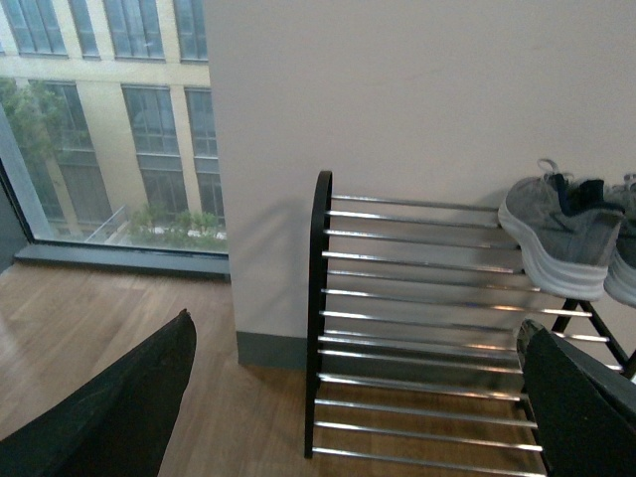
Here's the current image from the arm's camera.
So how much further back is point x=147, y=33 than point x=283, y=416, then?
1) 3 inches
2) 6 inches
2)
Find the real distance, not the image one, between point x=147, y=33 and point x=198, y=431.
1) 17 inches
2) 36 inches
2)
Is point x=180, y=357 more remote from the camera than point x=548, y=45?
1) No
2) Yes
1)
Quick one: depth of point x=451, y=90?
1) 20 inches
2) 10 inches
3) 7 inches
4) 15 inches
1)
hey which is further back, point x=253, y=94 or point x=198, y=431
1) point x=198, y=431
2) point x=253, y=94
1)
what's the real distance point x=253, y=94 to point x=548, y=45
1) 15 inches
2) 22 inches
1)
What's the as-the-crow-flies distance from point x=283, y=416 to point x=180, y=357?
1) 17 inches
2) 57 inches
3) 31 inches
3)
